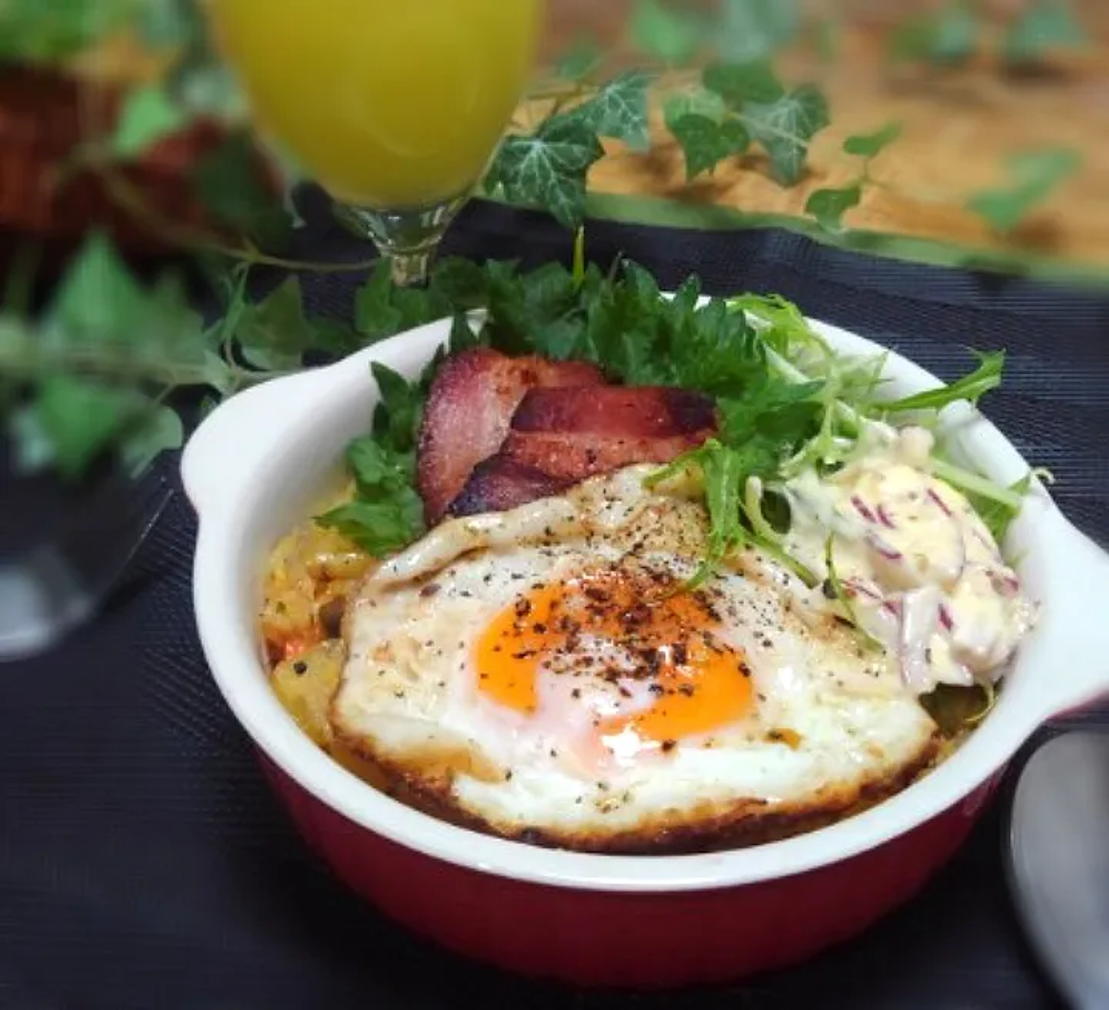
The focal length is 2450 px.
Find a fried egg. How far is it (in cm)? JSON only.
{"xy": [616, 679], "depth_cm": 37.7}
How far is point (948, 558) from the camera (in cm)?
38.0
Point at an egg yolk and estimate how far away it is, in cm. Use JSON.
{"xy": [621, 632], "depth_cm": 38.5}
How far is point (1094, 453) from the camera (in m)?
0.471
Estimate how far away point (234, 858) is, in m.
0.394
